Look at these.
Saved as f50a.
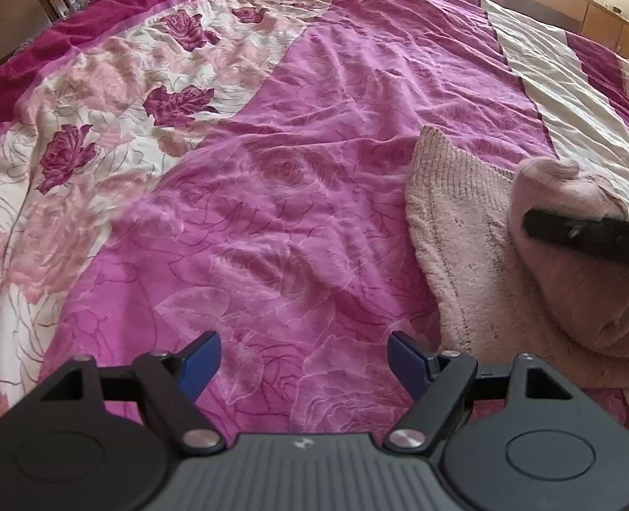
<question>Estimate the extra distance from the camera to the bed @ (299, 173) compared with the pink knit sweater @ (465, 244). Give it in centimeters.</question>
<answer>~5.8 cm</answer>
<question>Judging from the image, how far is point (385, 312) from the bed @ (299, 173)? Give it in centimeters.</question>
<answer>~14.9 cm</answer>
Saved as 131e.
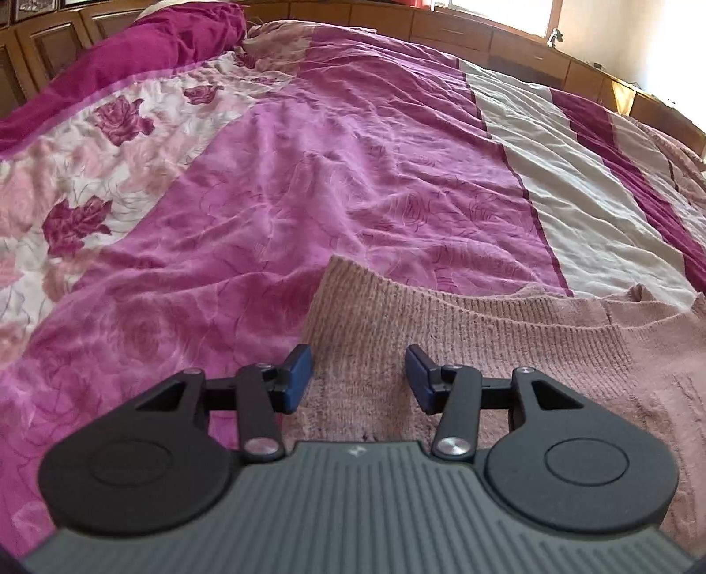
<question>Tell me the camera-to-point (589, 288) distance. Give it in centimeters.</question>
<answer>~26.1 cm</answer>
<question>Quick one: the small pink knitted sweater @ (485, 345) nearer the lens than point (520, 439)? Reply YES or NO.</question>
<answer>NO</answer>
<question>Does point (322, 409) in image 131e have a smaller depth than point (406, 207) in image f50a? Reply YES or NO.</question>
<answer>YES</answer>
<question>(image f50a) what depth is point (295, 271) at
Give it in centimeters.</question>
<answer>~23.9 cm</answer>
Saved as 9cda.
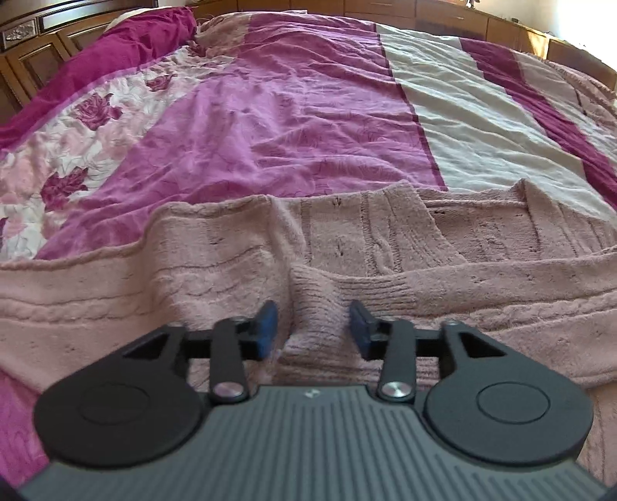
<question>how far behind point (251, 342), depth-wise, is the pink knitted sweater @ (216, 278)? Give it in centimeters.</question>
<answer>~9.7 cm</answer>
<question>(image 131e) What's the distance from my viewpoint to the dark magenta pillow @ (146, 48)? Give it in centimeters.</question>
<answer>~44.6 cm</answer>
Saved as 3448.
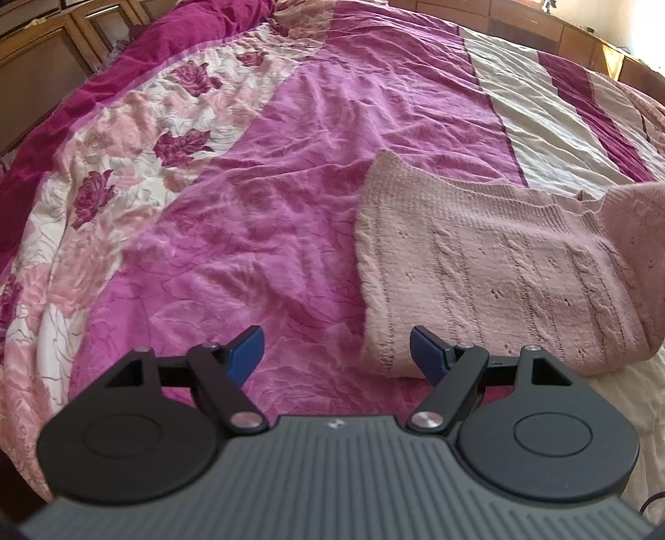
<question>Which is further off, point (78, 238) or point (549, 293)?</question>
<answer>point (78, 238)</answer>
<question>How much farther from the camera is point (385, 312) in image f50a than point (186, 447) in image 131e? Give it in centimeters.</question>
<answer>16.0 cm</answer>
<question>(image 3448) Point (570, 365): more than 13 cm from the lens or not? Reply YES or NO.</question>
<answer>YES</answer>
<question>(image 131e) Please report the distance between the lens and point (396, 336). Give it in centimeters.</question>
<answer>~17.8 cm</answer>
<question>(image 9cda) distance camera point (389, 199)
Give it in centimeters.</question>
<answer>~23.9 cm</answer>
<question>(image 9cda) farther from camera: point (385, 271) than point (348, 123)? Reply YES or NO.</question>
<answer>NO</answer>
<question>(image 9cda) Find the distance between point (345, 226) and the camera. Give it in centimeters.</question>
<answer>~22.6 cm</answer>
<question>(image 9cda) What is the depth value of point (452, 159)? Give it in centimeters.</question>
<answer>~30.5 cm</answer>
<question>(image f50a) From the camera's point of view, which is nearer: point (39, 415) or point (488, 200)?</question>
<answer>point (39, 415)</answer>
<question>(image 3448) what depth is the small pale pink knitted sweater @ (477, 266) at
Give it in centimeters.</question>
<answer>~25.1 cm</answer>
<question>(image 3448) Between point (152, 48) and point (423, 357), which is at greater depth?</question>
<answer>point (152, 48)</answer>
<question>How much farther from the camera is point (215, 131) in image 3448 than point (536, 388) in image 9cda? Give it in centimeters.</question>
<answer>36.5 cm</answer>
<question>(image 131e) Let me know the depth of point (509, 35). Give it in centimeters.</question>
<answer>~157.5 cm</answer>
